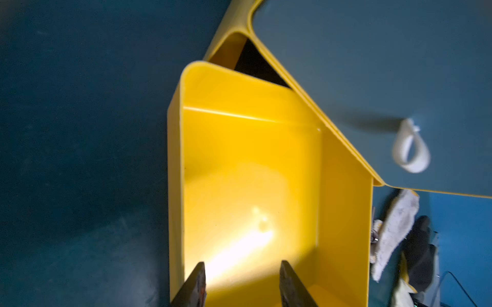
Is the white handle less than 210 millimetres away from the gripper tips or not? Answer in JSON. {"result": true}
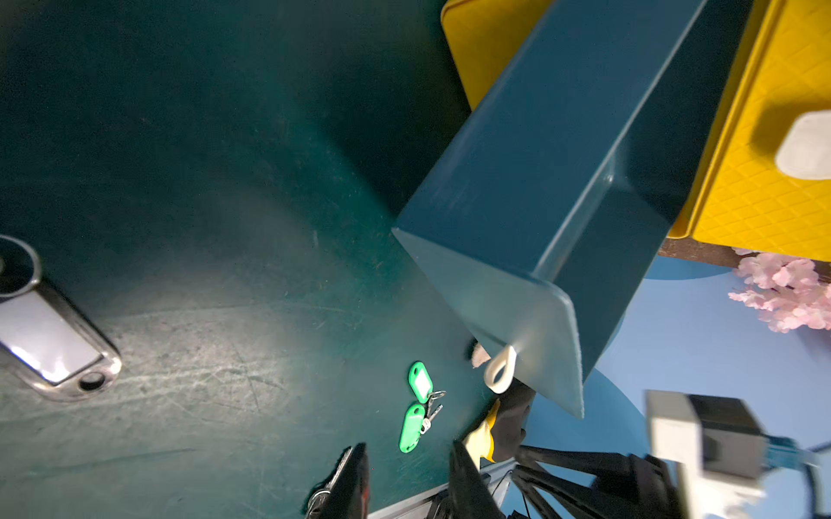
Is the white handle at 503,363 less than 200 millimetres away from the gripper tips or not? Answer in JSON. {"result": true}
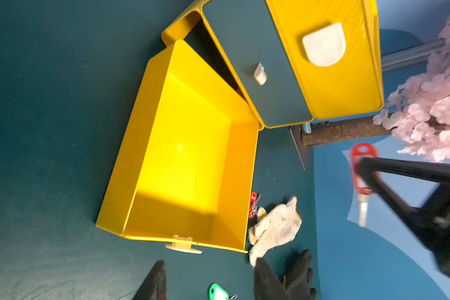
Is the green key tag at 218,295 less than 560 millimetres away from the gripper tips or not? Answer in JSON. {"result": true}
